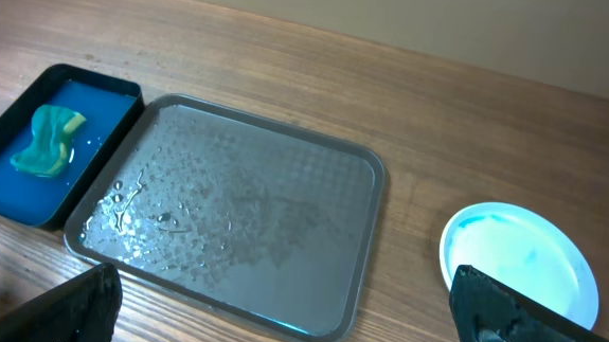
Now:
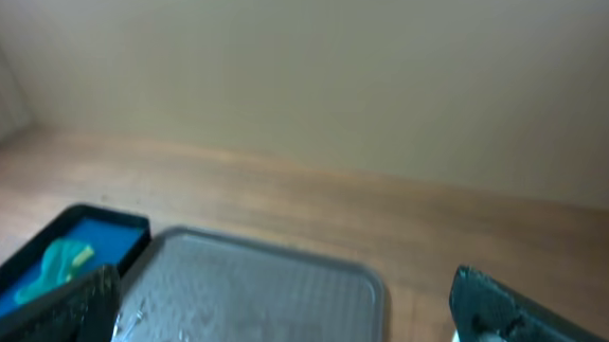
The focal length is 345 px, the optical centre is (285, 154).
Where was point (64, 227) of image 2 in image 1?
[48, 89]
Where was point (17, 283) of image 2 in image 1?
[11, 146]
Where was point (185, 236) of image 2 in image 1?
[181, 105]
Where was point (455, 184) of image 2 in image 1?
[479, 64]
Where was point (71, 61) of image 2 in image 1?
out of view
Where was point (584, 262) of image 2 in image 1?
[592, 157]
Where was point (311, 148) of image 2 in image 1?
[323, 10]
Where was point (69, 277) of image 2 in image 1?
[62, 145]
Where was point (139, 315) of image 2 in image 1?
[138, 184]
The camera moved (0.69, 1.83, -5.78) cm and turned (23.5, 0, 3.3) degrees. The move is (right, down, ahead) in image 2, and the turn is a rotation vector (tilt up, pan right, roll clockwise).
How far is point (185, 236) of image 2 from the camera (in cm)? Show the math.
Match in image 1: (181, 105)
Lens distortion: small
Corrected for the turn = (181, 105) rotated by (-23.5, 0, -3.3) degrees = (179, 255)
Disparity in y = 255 - 236 = 19 px
Pixels from centre = 255 - 154 = 101 px
Depth = (focal length * move down - pixels from centre * move ahead) / disparity = (345 * 1.83 - 101 * (-5.78)) / 19 = (631.35 - (-583.78)) / 19 = 1215.13 / 19 = 64.0 cm
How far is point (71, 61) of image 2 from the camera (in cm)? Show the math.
Match in image 1: out of view, so can't triangulate
Depth: about 86.8 cm
